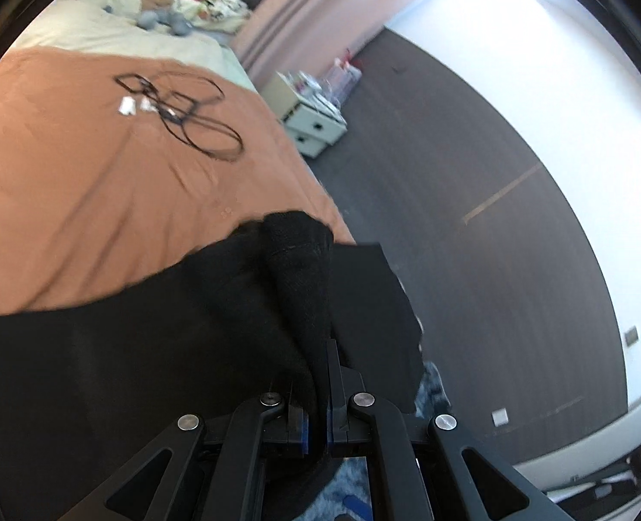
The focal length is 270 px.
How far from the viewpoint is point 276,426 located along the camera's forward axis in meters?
0.067

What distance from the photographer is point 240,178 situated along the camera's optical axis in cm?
48.7

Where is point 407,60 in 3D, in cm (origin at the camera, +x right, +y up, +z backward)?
(52.7, 121.1, -120.7)

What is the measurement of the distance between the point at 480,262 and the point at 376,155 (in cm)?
79.9

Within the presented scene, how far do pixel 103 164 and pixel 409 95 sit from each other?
149.1 centimetres

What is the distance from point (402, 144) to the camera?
129.6cm

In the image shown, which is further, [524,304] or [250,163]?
[524,304]

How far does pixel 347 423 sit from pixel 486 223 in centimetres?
129.6

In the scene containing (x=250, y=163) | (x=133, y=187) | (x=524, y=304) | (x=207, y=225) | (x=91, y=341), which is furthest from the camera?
(x=524, y=304)

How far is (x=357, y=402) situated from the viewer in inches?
2.87

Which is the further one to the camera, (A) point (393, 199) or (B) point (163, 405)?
(A) point (393, 199)

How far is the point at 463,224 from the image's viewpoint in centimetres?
115.0

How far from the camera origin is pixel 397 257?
4.502 ft

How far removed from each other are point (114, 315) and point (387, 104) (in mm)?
1587

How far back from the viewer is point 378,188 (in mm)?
1410

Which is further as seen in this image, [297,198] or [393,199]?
[393,199]

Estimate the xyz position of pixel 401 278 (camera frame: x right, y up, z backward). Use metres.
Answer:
(0.431, -0.093, -1.366)

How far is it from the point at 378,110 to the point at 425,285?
3.351 feet

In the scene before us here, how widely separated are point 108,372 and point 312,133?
1513mm

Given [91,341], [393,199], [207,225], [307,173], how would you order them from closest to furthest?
[91,341], [207,225], [307,173], [393,199]

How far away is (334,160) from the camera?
1.569m

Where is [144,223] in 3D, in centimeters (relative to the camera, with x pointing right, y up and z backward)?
(-24.2, 5.6, -30.6)

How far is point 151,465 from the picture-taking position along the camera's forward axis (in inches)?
1.66
